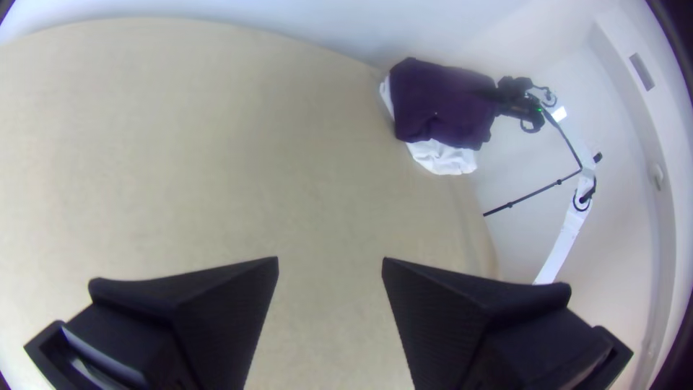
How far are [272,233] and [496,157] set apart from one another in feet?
6.06

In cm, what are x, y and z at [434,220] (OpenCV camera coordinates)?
(19.5, 3.9, 43.2)

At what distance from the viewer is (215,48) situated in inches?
10.51

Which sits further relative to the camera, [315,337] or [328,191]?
[328,191]

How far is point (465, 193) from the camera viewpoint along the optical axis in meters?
0.61

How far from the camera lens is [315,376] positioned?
0.19 metres

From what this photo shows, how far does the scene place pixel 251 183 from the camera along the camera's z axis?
0.770 feet

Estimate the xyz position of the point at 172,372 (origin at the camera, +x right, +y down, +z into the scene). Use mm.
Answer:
(-33, 36, 35)

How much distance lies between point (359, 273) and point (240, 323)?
22.0cm

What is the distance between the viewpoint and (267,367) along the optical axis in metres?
0.17

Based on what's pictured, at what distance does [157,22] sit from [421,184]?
1.730 ft

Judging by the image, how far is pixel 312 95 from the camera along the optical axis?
0.35 m

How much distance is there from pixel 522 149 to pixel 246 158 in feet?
6.12

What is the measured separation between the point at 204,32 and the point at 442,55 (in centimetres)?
93.9

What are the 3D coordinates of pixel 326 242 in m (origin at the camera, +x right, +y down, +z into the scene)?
(-0.002, 0.045, 0.264)

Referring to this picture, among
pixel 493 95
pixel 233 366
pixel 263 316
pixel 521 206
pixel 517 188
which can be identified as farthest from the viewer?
pixel 517 188

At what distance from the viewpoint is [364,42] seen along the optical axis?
678mm

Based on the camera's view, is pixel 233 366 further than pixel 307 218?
No

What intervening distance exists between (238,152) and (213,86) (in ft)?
0.31

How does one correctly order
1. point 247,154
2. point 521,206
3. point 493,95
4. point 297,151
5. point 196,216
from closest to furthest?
point 196,216 → point 247,154 → point 297,151 → point 493,95 → point 521,206

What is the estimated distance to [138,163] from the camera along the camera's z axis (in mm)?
168

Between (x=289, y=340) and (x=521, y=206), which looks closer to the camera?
(x=289, y=340)

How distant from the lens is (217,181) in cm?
21.3
